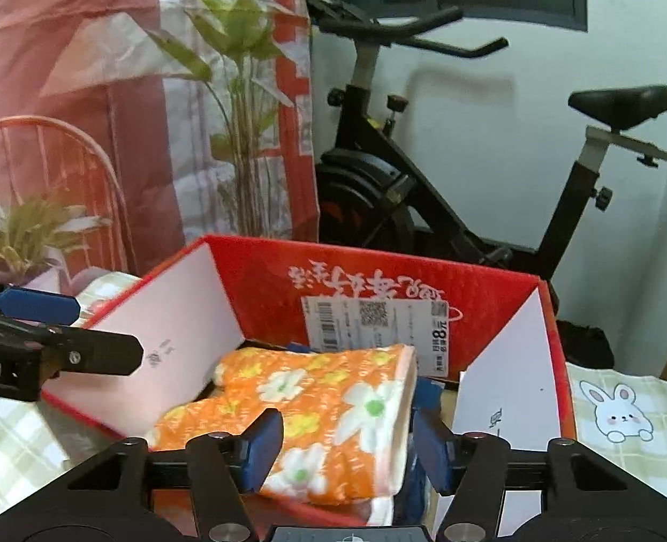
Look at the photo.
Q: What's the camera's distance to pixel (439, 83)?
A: Around 42.5 inches.
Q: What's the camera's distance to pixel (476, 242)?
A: Around 30.5 inches.
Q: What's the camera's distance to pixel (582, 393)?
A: Around 13.1 inches.
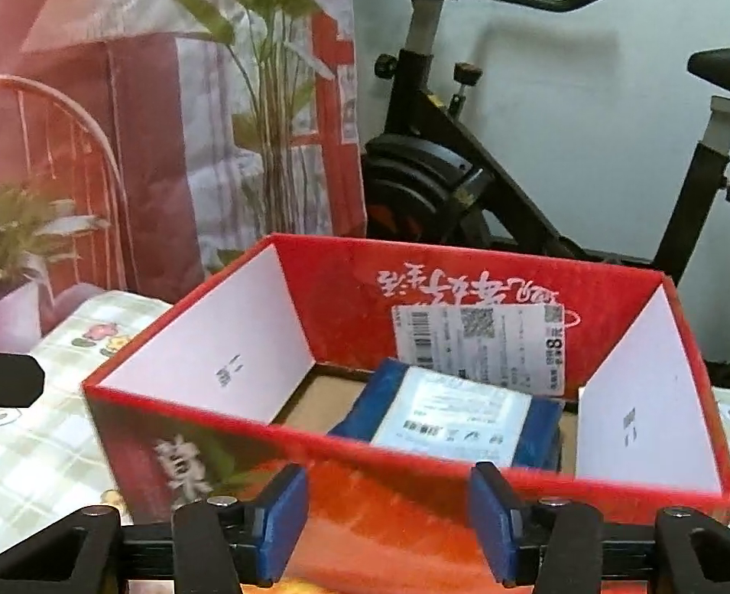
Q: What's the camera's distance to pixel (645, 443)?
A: Around 10.5 inches.
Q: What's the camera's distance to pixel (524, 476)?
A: Around 7.6 inches.
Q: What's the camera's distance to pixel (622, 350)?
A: Around 14.6 inches.
